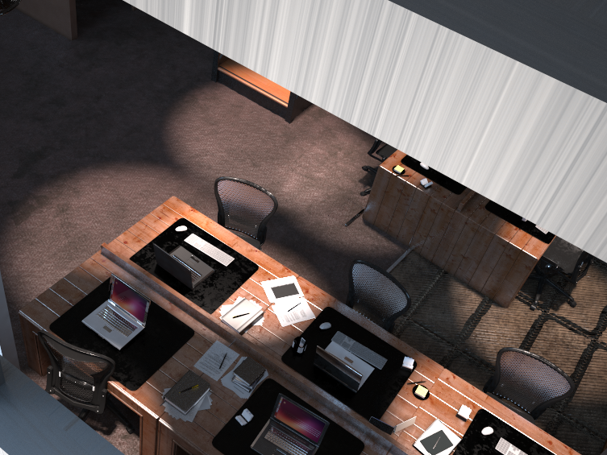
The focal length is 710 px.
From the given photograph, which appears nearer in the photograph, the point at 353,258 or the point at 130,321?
the point at 130,321

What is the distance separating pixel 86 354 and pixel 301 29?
15.5 ft

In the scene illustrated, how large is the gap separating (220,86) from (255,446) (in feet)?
17.3

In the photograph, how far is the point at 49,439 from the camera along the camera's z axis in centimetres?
100

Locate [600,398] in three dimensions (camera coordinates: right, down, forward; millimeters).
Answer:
(2686, 1546, 6520)

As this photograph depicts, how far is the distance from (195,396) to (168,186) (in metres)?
3.08

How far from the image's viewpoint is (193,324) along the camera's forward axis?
5382 millimetres

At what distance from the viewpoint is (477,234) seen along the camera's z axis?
22.4 ft

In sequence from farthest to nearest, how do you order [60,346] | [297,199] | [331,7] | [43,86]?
[43,86], [297,199], [60,346], [331,7]

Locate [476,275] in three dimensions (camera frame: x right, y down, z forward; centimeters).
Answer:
(170, 48, 710)

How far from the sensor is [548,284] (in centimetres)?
732

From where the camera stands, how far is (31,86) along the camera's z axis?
819 cm

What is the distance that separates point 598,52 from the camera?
0.28 m

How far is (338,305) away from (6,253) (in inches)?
122

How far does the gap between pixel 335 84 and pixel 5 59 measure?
9.13 meters

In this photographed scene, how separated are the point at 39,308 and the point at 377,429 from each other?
103 inches

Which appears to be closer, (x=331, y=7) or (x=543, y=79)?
(x=543, y=79)

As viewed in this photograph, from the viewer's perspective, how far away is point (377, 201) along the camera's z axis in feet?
24.2

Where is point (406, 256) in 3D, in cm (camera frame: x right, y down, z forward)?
(105, 30, 736)

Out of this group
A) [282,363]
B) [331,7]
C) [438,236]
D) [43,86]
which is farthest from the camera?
[43,86]

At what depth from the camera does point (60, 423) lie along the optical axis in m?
1.01

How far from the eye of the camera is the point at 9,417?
101 cm
